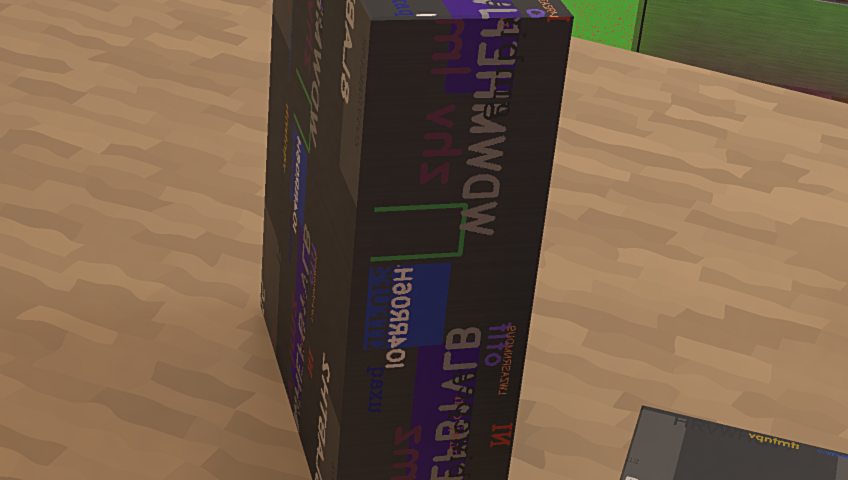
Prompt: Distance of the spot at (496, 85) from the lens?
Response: In camera coordinates, the spot at (496, 85) has a depth of 49.5 cm.

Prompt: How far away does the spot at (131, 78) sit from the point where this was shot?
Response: Judging by eye, the spot at (131, 78) is 88.9 cm from the camera.

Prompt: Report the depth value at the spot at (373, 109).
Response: The range from the camera to the spot at (373, 109) is 48.9 cm.

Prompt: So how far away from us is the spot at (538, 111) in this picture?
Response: The range from the camera to the spot at (538, 111) is 50.4 cm.

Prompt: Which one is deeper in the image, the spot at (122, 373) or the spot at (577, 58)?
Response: Given the spot at (577, 58) and the spot at (122, 373), the farther one from the lens is the spot at (577, 58).

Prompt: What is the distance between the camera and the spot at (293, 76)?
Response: Judging by eye, the spot at (293, 76) is 59.8 cm from the camera.

